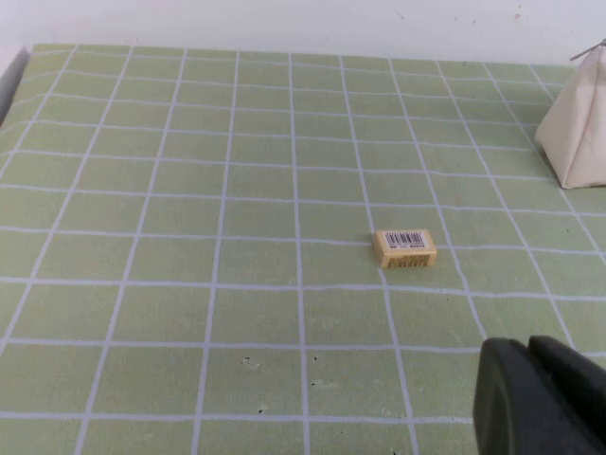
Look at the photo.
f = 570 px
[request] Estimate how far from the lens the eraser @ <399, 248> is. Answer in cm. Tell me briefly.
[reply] The z-distance from the camera to the eraser @ <399, 248> is 33.5 cm.
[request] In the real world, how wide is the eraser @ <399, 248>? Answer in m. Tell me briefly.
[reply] In reality, the eraser @ <399, 248> is 0.022 m wide.
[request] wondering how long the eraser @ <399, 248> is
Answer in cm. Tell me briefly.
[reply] Based on the photo, the length of the eraser @ <399, 248> is estimated at 3.5 cm.
